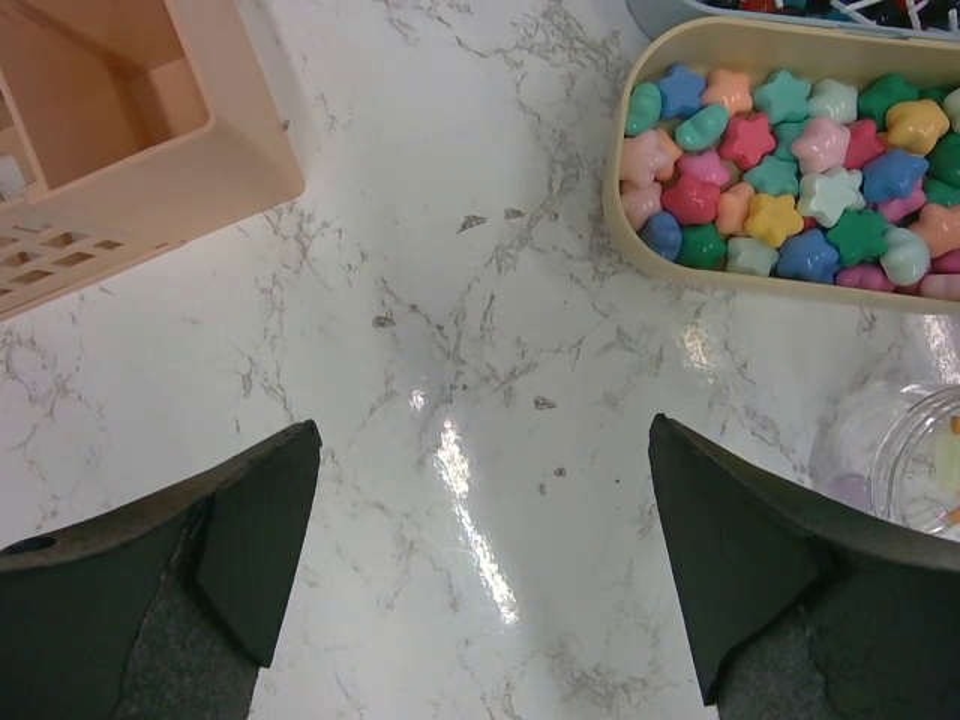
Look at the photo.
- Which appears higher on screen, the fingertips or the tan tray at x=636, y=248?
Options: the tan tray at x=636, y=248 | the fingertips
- the tan tray at x=636, y=248
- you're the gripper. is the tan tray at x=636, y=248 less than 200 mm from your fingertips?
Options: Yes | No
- Yes
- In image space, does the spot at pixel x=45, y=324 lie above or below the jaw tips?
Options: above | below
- above
